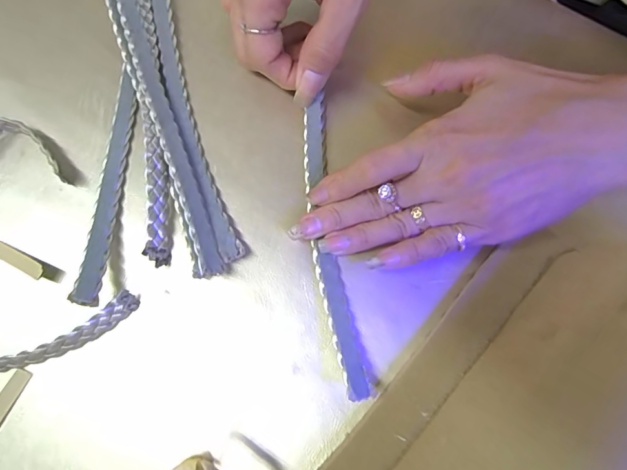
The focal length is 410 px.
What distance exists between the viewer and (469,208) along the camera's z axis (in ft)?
0.646

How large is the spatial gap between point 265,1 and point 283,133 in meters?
0.070

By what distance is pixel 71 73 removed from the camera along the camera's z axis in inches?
9.98

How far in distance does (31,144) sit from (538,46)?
0.321 m

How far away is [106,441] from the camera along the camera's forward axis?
0.675ft

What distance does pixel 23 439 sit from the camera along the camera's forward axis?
0.203 metres

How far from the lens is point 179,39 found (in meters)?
0.258

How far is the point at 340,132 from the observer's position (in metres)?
0.246

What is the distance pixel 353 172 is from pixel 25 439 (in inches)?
8.35

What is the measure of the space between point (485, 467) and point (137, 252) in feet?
0.660

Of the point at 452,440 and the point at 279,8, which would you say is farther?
the point at 279,8

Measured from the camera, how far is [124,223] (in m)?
0.234

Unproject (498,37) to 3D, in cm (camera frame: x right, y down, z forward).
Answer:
(11.8, -12.6, 26.0)

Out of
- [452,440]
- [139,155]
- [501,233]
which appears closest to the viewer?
[452,440]

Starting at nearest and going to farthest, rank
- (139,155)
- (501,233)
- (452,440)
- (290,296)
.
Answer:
(452,440) → (501,233) → (290,296) → (139,155)

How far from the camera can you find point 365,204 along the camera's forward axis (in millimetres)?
217

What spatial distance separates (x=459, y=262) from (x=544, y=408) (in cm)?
9.3

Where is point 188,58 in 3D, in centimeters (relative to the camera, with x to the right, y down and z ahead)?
(-7.9, -11.2, 25.7)

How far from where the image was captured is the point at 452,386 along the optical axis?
19.9 centimetres

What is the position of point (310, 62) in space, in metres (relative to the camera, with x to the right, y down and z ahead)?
(-0.002, -0.091, 0.216)

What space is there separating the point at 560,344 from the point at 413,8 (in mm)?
220

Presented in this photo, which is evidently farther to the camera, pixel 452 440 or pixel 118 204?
pixel 118 204
